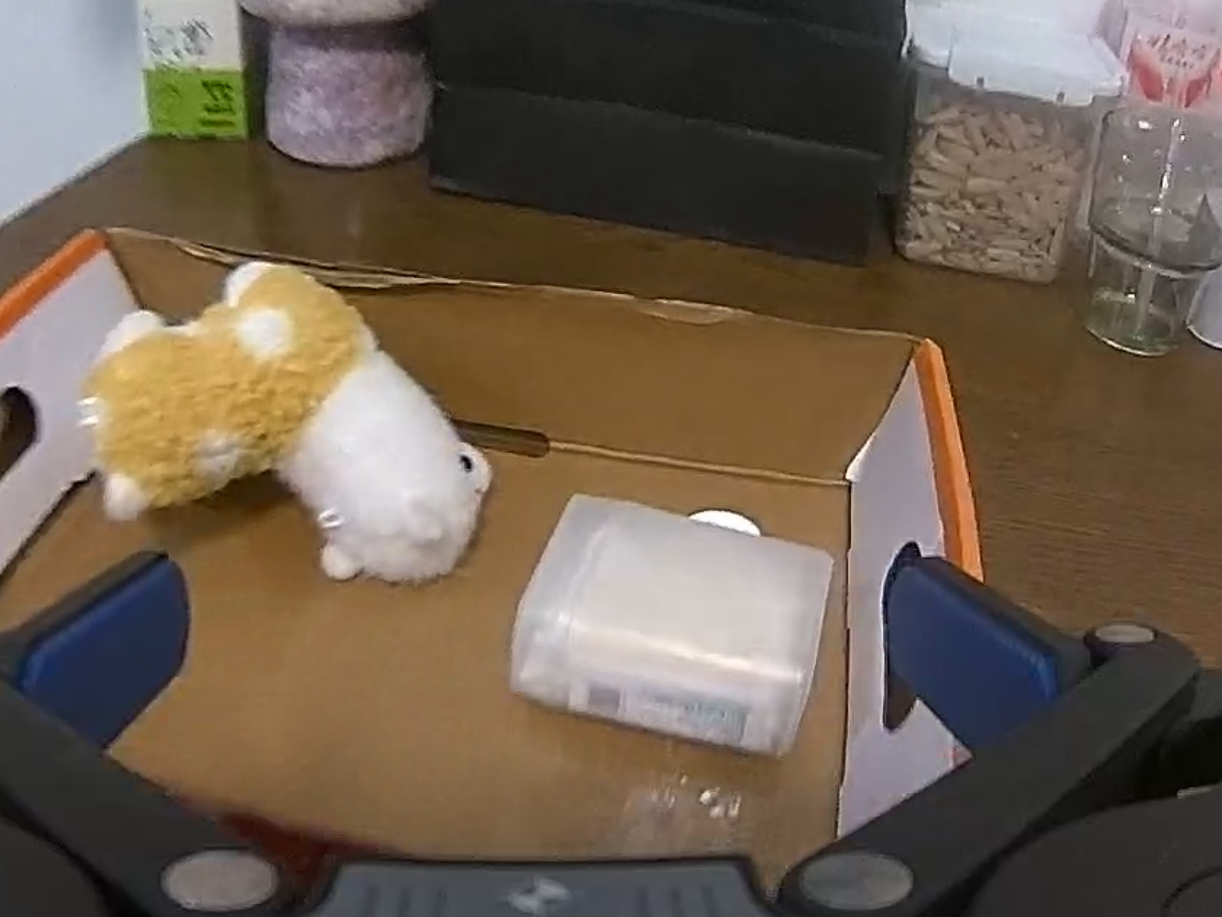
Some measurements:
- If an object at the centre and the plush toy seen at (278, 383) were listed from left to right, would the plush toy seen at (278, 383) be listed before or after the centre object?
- before
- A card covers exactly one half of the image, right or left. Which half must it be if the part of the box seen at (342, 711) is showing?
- right
